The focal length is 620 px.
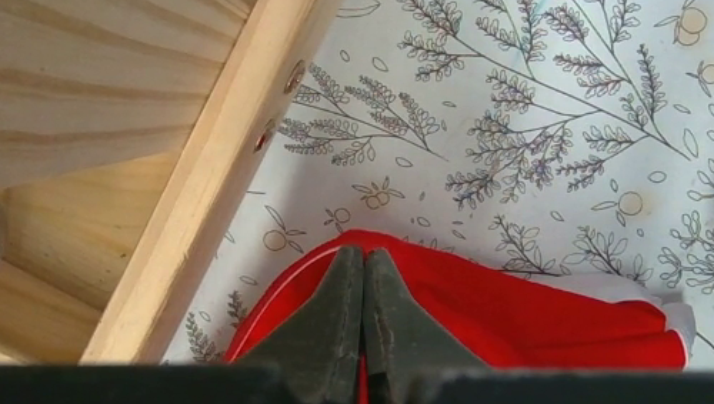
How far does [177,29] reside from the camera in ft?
0.434

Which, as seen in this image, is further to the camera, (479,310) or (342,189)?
(342,189)

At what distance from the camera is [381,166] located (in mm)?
232

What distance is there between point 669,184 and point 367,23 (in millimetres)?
127

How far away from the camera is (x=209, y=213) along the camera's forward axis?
0.185 m

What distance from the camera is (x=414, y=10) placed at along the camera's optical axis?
223 millimetres

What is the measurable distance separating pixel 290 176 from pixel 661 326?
0.461 ft

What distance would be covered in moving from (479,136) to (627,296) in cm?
8.5

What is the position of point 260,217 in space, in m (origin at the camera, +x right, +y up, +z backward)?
(-0.037, -0.006, -0.238)

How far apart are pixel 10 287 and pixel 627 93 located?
23.5cm

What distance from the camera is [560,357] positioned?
201 millimetres

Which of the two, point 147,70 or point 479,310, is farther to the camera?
point 479,310

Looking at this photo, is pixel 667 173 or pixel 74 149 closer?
pixel 74 149

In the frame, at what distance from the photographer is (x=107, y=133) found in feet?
0.410

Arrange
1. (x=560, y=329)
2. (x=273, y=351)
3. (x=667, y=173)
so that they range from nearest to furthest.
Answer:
1. (x=273, y=351)
2. (x=560, y=329)
3. (x=667, y=173)

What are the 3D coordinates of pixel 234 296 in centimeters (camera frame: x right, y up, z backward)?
(-4.7, -3.7, -24.3)

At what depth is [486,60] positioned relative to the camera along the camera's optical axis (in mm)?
224

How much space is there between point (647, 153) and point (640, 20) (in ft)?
0.159

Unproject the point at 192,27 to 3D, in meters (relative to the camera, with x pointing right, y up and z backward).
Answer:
(-0.037, 0.039, -0.139)

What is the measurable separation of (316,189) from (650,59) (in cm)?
13.2

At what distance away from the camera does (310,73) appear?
228 mm

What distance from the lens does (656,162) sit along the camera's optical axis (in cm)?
22.8

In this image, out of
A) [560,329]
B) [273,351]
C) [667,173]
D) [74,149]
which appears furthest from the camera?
[667,173]
